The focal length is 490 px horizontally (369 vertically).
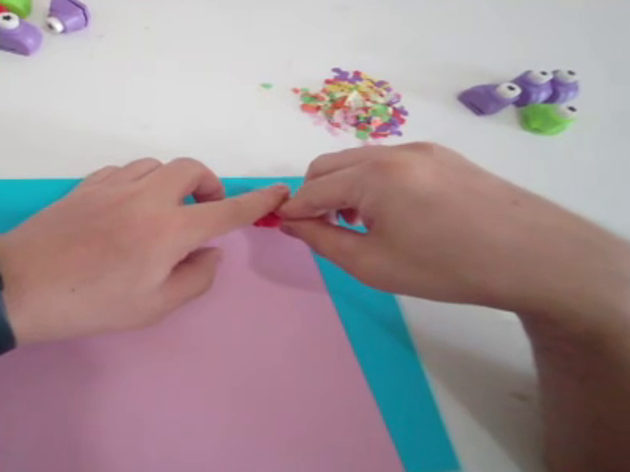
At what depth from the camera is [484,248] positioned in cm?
21.3

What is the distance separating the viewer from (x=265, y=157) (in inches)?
13.22

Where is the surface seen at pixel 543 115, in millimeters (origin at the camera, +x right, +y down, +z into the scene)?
(169, -127, 433)

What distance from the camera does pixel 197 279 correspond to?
25.4 centimetres

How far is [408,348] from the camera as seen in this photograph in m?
0.317

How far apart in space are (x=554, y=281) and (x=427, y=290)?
1.63 inches

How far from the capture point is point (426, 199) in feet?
0.697

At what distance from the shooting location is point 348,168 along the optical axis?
235mm

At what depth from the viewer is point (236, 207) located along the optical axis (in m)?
0.243

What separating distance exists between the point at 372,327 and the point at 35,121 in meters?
0.265

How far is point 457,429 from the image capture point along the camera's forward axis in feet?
1.018

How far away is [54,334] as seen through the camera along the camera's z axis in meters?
0.193

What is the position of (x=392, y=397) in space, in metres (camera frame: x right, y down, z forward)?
(0.033, 0.107, 0.301)

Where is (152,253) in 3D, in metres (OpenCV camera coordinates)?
(-0.069, 0.011, 0.205)
